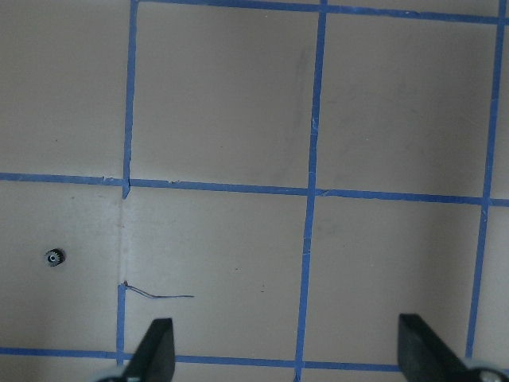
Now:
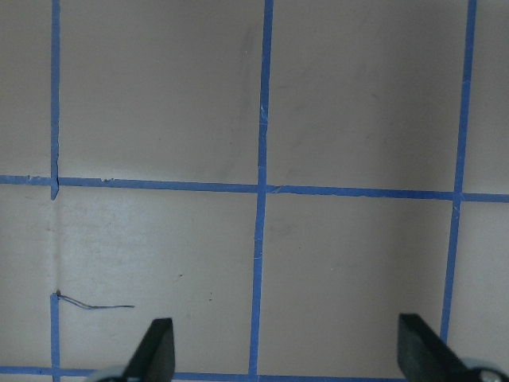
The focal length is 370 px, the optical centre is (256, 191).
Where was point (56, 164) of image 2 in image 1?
[128, 167]
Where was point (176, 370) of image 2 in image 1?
[230, 356]
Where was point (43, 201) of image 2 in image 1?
[115, 200]
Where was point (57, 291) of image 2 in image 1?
[125, 282]
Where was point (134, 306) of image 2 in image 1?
[193, 296]
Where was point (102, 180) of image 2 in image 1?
[169, 182]
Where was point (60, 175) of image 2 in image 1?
[132, 177]
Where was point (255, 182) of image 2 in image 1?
[306, 186]
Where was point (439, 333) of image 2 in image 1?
[468, 325]
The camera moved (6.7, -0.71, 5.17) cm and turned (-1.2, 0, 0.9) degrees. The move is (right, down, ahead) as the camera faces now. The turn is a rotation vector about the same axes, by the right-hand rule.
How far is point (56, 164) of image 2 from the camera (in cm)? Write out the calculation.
In image 1: (128, 167)
Lens distortion: small
With the camera's turn undone = (128, 167) rotated by (1.2, 0, -0.9) degrees = (127, 161)
Disparity in x = 127 - 56 = 71 px
Pixels from centre = 127 - 256 = -129 px
Depth = (focal length · move right - pixels from centre · move ahead) / disparity = (370 · 6.7 - (-129) · 5.17) / 71 = (2479 - (-666.93)) / 71 = 3145.93 / 71 = 44.3 cm
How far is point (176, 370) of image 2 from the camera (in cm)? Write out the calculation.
In image 1: (230, 356)
Lens distortion: small
With the camera's turn undone = (230, 356) rotated by (1.2, 0, -0.9) degrees = (233, 347)
Disparity in x = 233 - 176 = 57 px
Pixels from centre = 233 - 256 = -23 px
Depth = (focal length · move right - pixels from centre · move ahead) / disparity = (370 · 6.7 - (-23) · 5.17) / 57 = (2479 - (-118.91)) / 57 = 2597.91 / 57 = 45.6 cm
